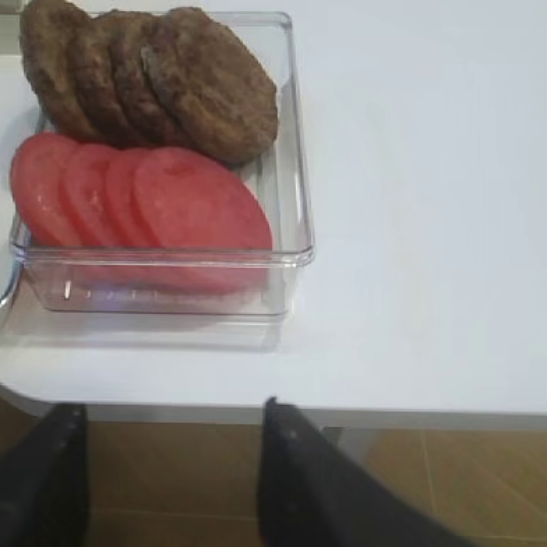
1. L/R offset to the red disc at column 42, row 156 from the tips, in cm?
It comes to 6.0 centimeters to the left.
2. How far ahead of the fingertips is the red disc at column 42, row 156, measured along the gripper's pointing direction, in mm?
About 219 millimeters.
